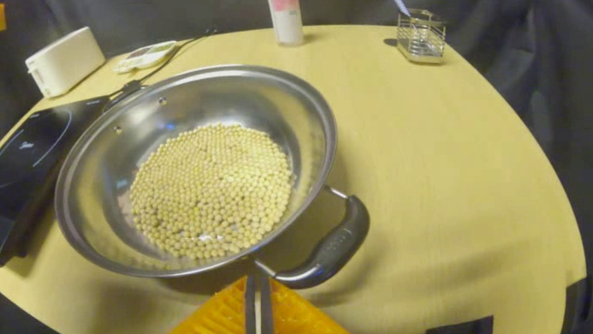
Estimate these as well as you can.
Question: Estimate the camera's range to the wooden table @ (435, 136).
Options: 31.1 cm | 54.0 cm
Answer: 31.1 cm

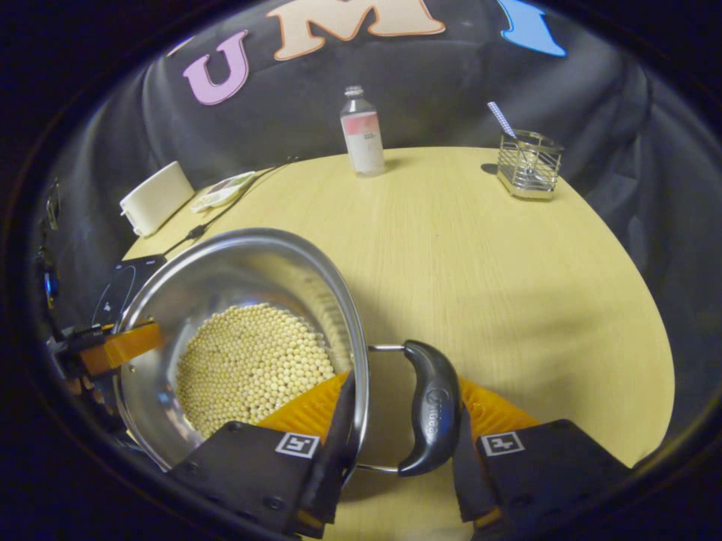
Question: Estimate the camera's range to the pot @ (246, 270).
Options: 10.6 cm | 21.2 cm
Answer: 21.2 cm

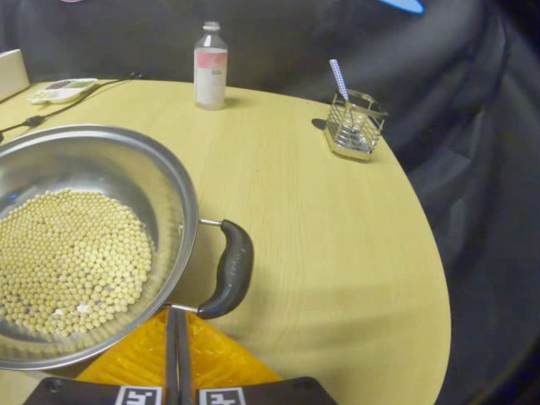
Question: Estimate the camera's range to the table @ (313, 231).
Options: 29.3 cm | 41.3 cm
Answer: 29.3 cm

